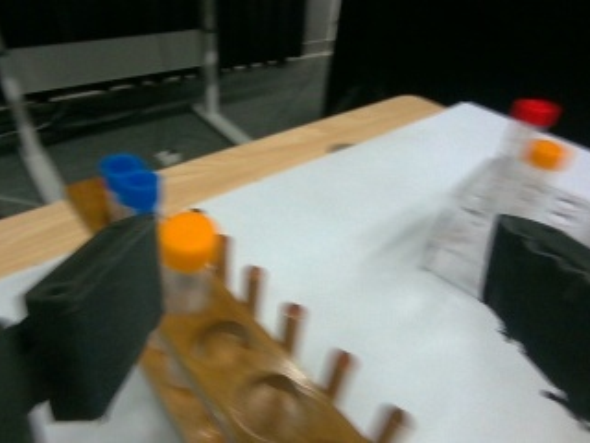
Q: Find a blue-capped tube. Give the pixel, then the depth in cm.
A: (x=131, y=187), 16 centimetres
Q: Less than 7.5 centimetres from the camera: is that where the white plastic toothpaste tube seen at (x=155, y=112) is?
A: not in the image
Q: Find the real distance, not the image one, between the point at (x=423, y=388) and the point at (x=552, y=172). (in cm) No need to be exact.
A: 15
